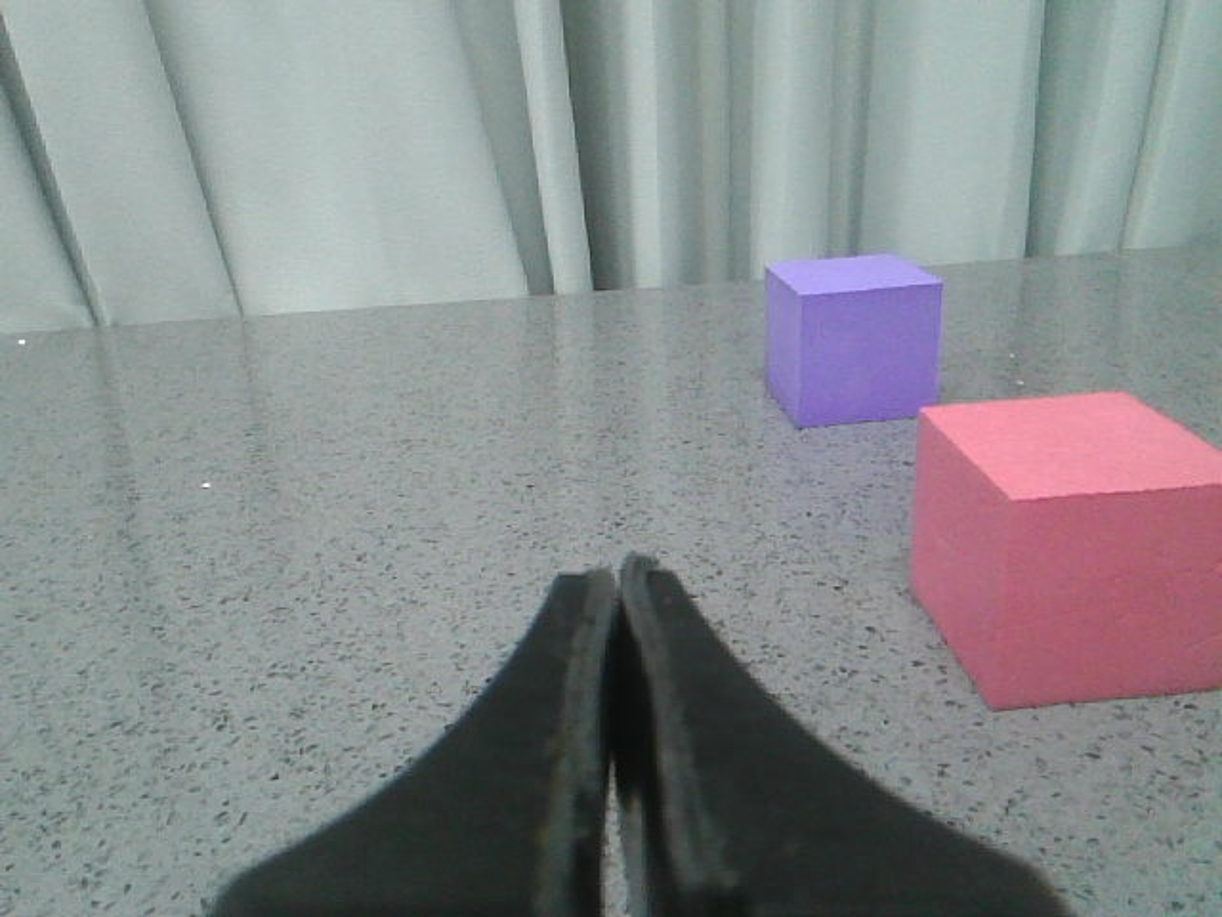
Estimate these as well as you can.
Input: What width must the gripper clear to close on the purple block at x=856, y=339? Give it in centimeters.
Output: about 7.5 cm
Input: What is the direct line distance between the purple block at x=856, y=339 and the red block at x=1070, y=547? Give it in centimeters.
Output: about 18.5 cm
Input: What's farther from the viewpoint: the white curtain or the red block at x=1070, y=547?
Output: the white curtain
